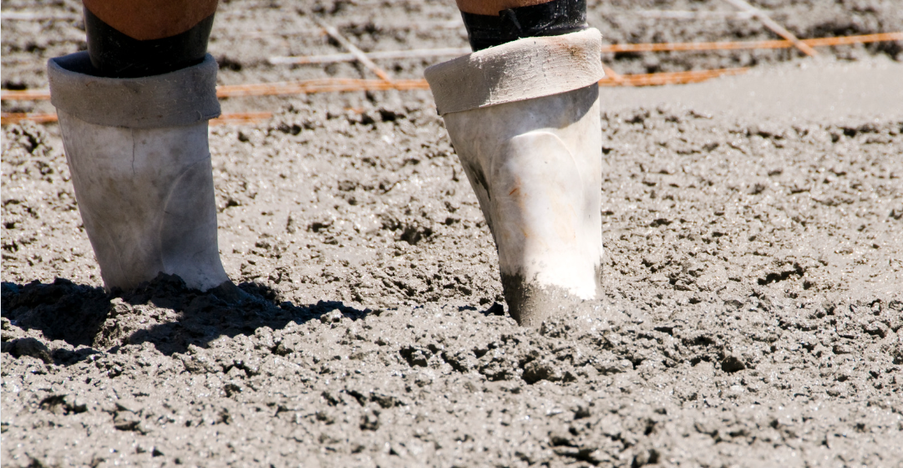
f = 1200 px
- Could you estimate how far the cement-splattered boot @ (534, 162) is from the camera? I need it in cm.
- 106.2 cm.
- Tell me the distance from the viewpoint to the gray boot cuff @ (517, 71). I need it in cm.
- 105.0 cm.
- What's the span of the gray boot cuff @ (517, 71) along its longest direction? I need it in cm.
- 15.2 cm.
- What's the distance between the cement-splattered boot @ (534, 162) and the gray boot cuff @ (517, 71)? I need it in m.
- 0.081 m.
